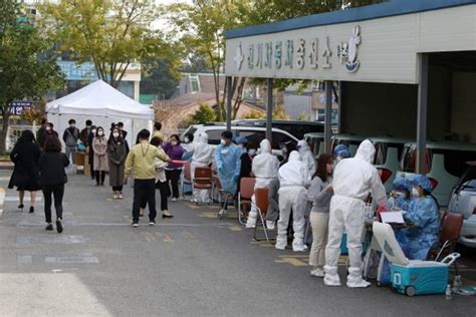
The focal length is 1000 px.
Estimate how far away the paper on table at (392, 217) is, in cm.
1183.6
